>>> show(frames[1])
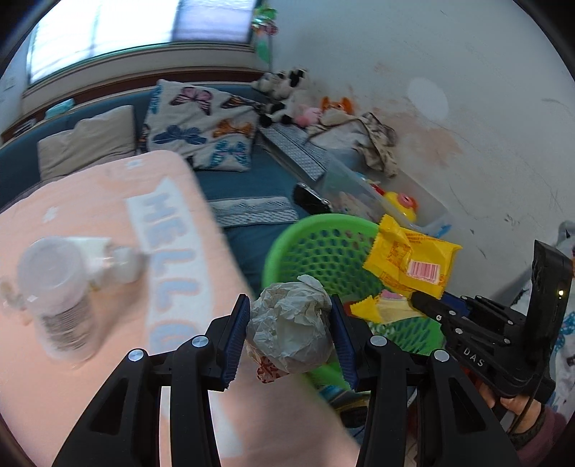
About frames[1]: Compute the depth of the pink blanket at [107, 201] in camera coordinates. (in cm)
27.4
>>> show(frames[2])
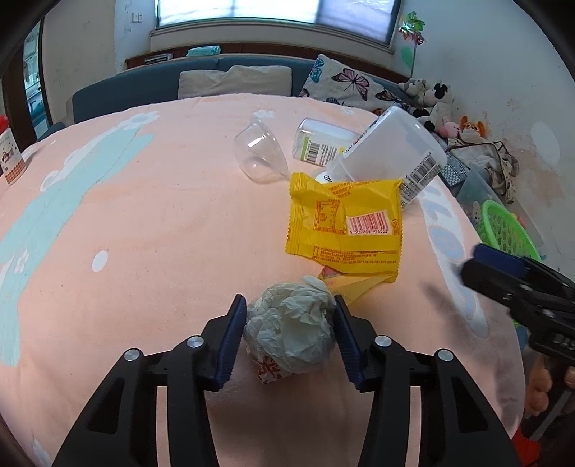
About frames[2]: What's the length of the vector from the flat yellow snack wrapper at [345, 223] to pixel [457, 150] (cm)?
107.2
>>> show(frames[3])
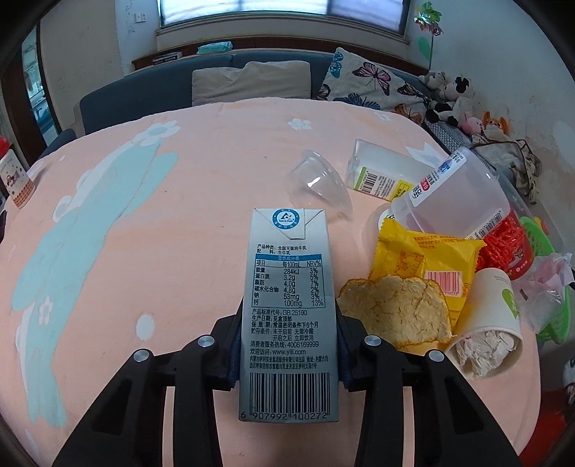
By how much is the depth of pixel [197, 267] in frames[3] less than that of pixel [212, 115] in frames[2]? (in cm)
15.7
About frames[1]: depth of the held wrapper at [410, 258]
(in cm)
18.5
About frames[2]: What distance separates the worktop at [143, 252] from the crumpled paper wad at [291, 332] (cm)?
13.9
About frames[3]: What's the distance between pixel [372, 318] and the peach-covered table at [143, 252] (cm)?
20.4
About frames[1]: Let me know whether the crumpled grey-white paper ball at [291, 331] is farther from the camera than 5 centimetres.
yes
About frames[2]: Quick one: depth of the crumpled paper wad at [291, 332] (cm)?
9.6
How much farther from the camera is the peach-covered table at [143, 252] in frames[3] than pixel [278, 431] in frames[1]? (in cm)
3.3
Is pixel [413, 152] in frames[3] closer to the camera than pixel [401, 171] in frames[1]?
yes
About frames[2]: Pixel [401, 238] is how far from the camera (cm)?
14.5
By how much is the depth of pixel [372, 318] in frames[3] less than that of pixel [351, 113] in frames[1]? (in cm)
72.9
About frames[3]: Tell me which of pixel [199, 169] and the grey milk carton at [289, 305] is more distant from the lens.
pixel [199, 169]
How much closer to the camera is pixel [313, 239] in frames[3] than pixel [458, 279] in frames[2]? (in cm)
7.7
